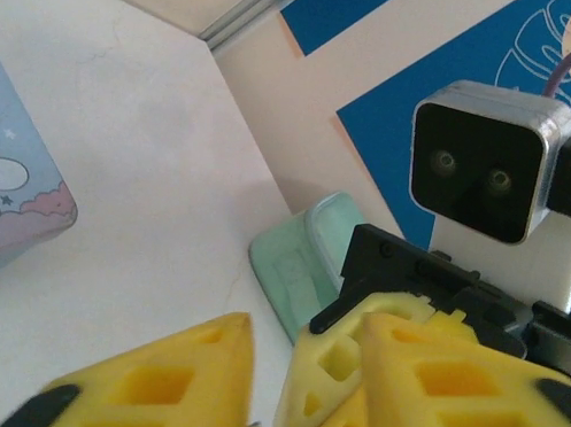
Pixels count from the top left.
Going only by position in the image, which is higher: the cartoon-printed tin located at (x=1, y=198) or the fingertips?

The cartoon-printed tin located at (x=1, y=198).

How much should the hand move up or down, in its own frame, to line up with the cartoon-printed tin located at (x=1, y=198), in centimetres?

Down: 3.5 cm.

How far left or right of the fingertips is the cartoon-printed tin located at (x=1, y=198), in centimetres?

Left: 14.6 cm.

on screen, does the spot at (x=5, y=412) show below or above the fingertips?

Below.

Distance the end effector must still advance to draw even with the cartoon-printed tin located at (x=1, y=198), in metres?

Approximately 0.118 m.

